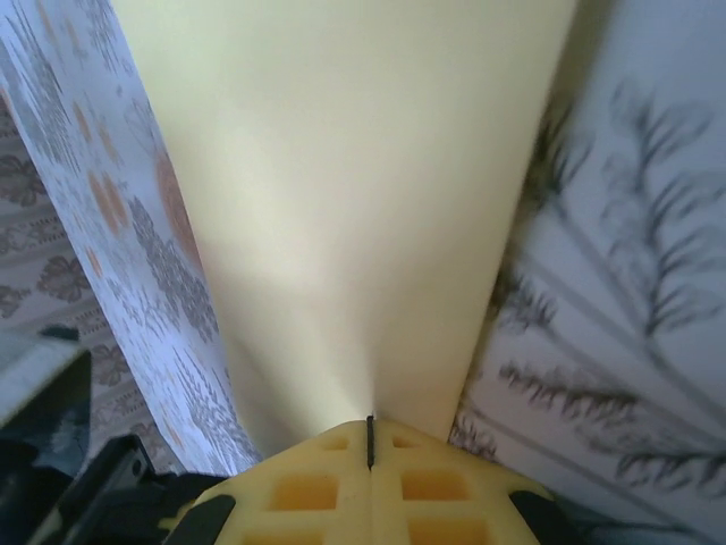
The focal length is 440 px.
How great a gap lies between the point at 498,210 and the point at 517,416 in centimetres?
3.0

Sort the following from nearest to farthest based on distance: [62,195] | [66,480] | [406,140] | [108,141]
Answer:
1. [406,140]
2. [66,480]
3. [108,141]
4. [62,195]

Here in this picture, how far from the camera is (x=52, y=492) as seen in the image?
12.0 centimetres

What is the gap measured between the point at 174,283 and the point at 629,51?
19.1 cm

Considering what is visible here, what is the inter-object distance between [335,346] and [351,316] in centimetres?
1.3

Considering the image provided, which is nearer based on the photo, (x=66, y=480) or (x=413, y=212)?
(x=413, y=212)

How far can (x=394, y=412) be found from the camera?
88mm

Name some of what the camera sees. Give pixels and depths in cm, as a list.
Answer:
- paper [352,193]: 7.2 cm

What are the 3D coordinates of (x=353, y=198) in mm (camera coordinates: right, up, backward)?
(-2, 12, -72)

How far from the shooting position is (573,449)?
0.06m

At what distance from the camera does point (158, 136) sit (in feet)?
0.44

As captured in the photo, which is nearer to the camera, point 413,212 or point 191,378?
point 413,212

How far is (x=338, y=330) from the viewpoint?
0.306ft

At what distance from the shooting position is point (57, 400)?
106 millimetres

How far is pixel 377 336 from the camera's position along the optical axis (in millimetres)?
83

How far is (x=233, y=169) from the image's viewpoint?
0.10 meters

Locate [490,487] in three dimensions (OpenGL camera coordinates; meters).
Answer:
(0.018, -0.031, -0.064)

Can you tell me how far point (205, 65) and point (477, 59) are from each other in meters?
0.07
